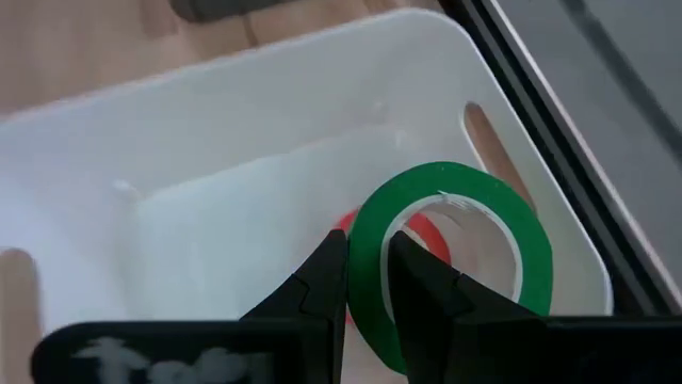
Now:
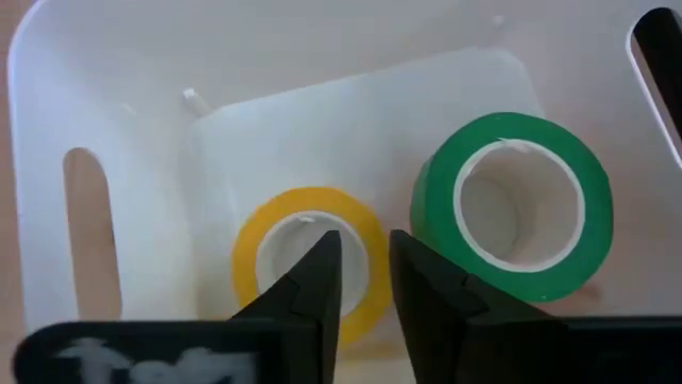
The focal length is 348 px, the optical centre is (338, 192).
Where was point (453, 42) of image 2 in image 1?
[347, 124]
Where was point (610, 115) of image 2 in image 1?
hidden
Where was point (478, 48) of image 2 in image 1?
[371, 126]
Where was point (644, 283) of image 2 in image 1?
hidden
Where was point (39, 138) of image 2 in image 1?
out of view
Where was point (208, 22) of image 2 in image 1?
[127, 134]
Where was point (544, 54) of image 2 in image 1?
[418, 130]
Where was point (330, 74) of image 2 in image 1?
[247, 157]
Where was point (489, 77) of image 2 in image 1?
[383, 148]
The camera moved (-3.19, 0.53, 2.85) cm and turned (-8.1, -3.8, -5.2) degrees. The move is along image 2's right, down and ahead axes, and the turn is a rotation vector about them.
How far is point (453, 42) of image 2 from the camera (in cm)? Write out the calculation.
Match in image 1: (347, 124)
Lens distortion: small
Without the rotation = (347, 124) rotated by (8.1, 3.8, 5.2) degrees = (380, 73)
Shift in x = 380 - 453 = -73 px
Pixels from centre = 380 - 338 = 42 px
Depth = (focal length × move right - pixels from centre × move ahead) / shift = (348 × (-3.19) - 42 × 2.85) / (-73) = (-1110.12 - 119.7) / (-73) = -1229.82 / (-73) = 16.8 cm
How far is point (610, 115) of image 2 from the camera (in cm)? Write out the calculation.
Match in image 1: hidden, so can't triangulate
Depth by eye ≈ 13.2 cm
